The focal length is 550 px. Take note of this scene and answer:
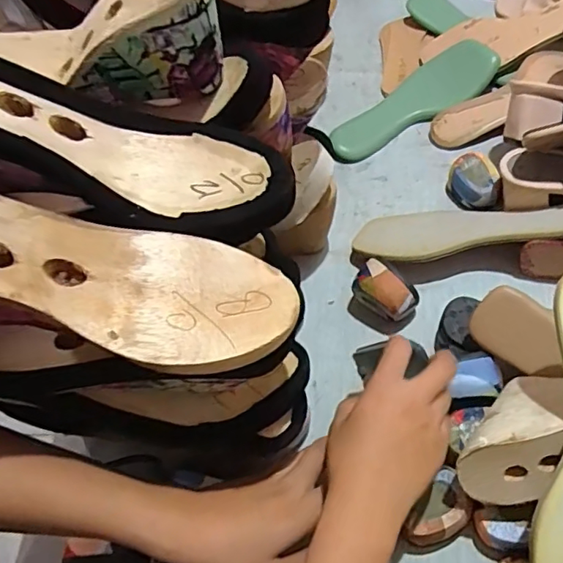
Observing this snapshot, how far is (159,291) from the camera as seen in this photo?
1.079 ft

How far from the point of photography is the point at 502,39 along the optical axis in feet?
2.10

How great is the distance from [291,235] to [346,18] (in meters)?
0.42

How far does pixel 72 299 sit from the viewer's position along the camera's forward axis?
12.14 inches

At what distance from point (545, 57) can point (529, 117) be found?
17.2 cm

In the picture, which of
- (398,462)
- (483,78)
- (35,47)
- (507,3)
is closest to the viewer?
(398,462)

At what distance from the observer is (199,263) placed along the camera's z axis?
336 mm

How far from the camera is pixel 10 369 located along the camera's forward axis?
0.34 metres

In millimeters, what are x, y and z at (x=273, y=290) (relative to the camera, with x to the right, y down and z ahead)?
(-2, 5, 318)

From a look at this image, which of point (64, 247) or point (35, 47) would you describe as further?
point (35, 47)

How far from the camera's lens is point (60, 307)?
11.90 inches

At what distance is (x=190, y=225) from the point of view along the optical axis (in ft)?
1.13

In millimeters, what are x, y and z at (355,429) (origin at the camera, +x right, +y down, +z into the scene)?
(51, 97, 360)

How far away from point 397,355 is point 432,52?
47.2 cm

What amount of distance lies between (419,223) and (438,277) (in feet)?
0.21

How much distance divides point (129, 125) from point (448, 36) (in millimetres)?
473

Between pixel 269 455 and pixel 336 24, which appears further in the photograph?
pixel 336 24

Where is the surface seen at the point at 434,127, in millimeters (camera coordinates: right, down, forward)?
(184, -184, 626)

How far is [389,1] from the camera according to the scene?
77.3 cm

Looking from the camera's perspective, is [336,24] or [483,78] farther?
[336,24]

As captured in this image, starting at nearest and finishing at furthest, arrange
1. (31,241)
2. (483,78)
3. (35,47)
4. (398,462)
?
(31,241)
(398,462)
(35,47)
(483,78)

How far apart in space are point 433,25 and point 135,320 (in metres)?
0.61

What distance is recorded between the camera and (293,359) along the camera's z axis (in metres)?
0.39
